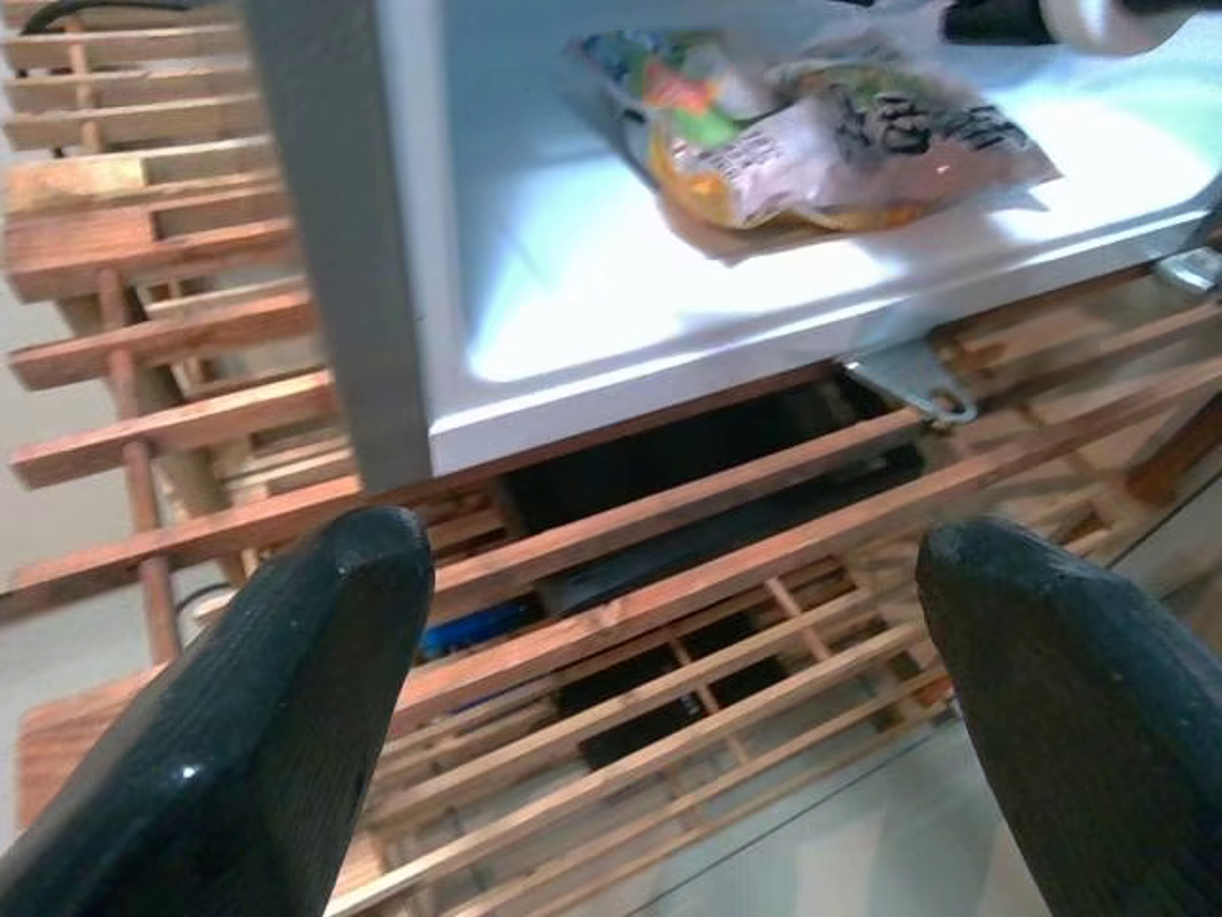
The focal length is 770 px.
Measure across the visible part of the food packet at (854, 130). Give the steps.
Physical size ≈ 15.9 cm
Endpoints: (619, 130), (1024, 130)
Size in the image = 1024 − 619 = 405 px
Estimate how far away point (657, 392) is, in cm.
24.8
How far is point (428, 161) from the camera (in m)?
0.155
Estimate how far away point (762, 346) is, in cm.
25.7
